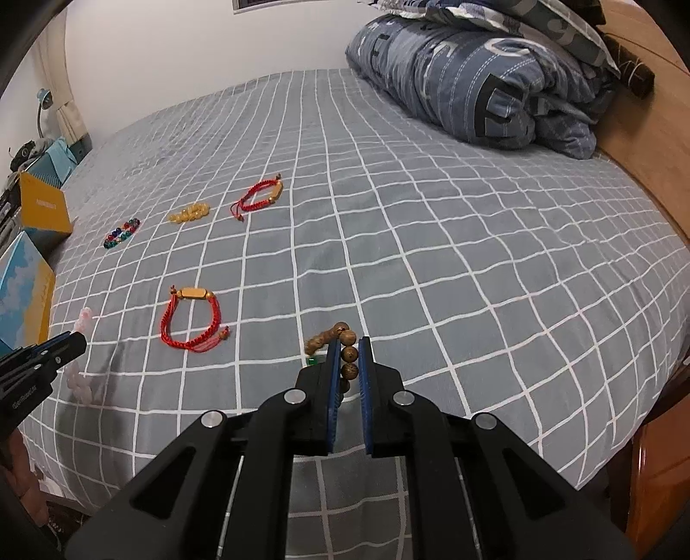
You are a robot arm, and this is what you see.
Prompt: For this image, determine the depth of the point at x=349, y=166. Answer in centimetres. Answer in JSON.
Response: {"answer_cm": 35.0}

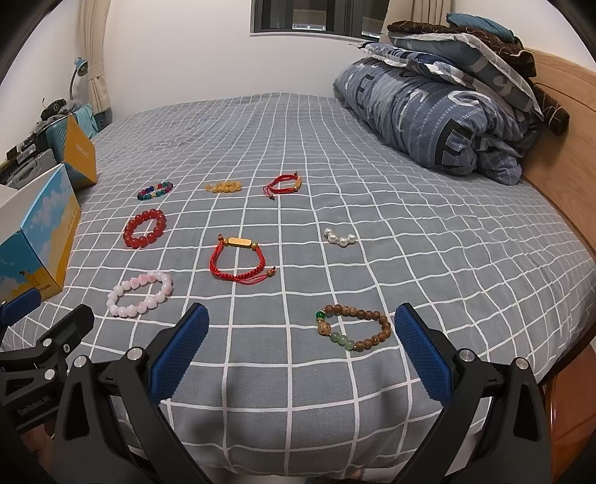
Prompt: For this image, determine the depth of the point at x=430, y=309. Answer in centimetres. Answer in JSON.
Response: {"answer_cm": 20.0}

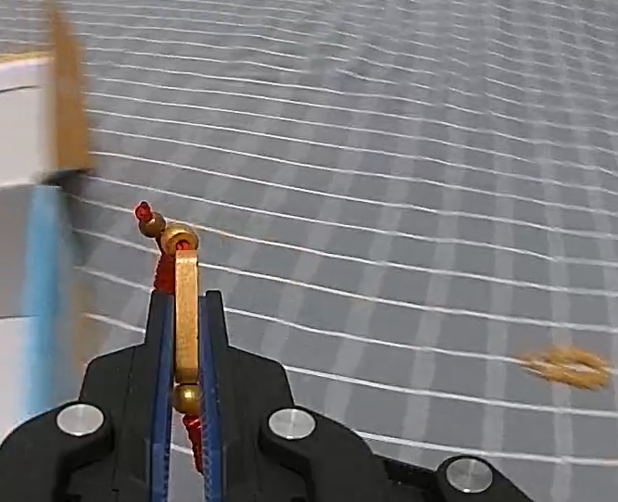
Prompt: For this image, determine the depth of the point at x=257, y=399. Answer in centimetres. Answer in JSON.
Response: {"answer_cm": 8.8}

